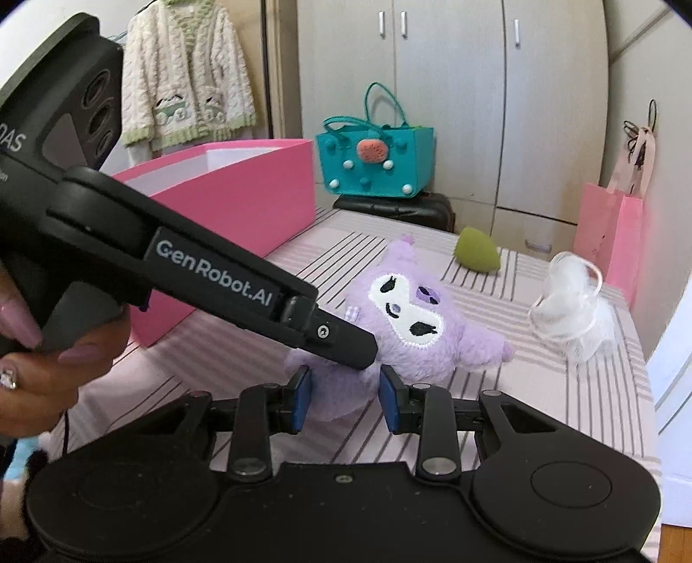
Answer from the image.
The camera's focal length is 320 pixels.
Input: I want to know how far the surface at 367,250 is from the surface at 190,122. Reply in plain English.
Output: Just about 100.8 cm.
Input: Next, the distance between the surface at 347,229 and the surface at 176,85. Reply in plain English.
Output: Estimated: 99.5 cm.
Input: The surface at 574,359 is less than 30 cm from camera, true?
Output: yes
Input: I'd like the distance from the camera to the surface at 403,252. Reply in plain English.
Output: 18.1 cm from the camera.
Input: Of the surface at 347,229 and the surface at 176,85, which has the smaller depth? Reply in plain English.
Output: Closer: the surface at 347,229
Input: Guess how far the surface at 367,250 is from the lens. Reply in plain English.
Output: Looks like 35.1 cm.
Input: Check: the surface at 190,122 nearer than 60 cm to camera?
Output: no
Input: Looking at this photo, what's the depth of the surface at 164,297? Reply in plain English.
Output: 22.7 cm from the camera.
